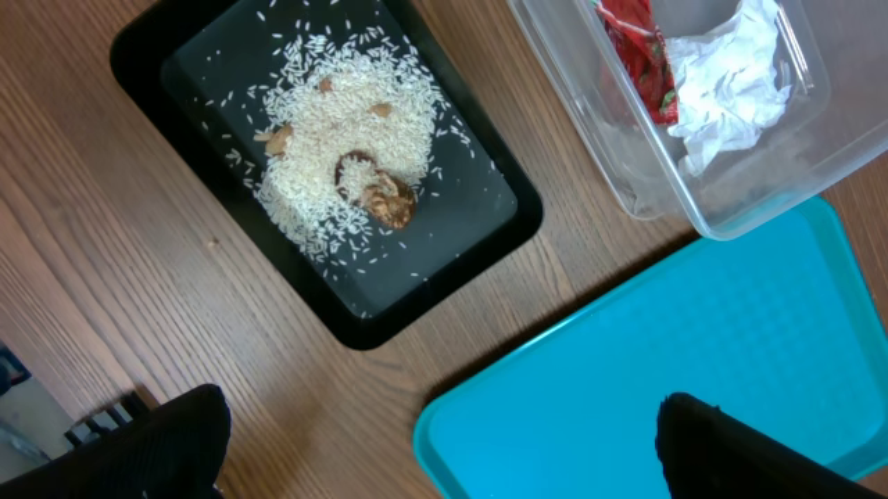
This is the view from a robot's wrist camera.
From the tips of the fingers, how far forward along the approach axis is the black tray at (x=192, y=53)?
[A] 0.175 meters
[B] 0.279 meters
B
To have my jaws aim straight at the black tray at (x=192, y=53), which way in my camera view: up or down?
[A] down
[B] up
B
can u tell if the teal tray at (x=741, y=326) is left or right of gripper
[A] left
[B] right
B
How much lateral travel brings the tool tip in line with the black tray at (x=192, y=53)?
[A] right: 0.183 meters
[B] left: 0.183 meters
B
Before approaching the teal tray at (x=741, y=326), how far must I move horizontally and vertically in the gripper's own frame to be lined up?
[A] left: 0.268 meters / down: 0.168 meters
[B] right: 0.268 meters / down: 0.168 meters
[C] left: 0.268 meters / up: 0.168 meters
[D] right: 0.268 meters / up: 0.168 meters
B
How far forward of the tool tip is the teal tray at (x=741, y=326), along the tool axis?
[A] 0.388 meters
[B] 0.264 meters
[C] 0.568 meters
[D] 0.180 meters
B
